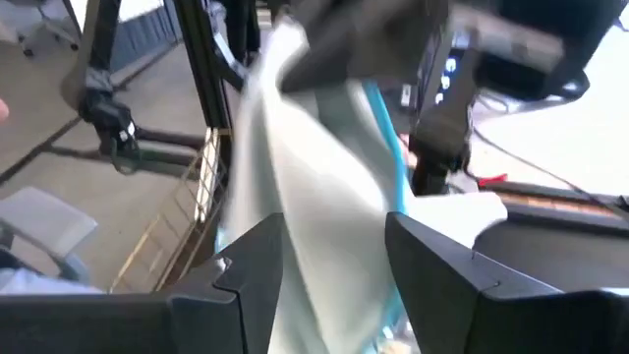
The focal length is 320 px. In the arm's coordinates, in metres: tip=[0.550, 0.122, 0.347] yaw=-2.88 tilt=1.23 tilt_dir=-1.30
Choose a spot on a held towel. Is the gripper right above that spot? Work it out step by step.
Held towel: pixel (324, 187)
Going straight down, the gripper lands at: (341, 255)
Gap right in the picture ≈ -0.007 m
Gap up in the picture ≈ 0.014 m
Picture right, in the arm's axes = (cos(yaw), sin(yaw)) = (cos(-2.88), sin(-2.88)) = (-0.966, -0.259)
Picture up, in the arm's axes = (-sin(yaw), cos(yaw)) = (0.259, -0.966)
Move = gap right × picture right + gap up × picture up = -0.007 × (-0.966, -0.259) + 0.014 × (0.259, -0.966) = (0.010, -0.012) m
New position = tip + move = (0.550, 0.122) + (0.010, -0.012) = (0.560, 0.110) m
Length of the move = √(0.010² + (-0.012)²) = 0.016 m
Lined up (within 0.02 m)? 0.016 < 0.02, so yes
